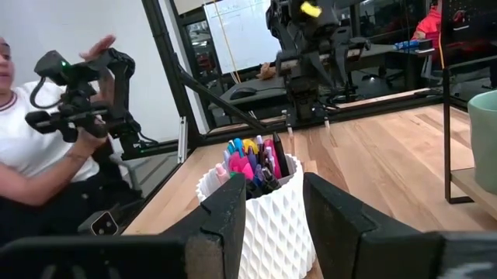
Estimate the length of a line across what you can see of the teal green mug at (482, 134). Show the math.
Real size ≈ 10.5 cm
Endpoints: (482, 94), (482, 187)
Apparent size = 187 - 94 = 93 px
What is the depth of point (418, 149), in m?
0.482
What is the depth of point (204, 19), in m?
2.569
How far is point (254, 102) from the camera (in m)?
1.070
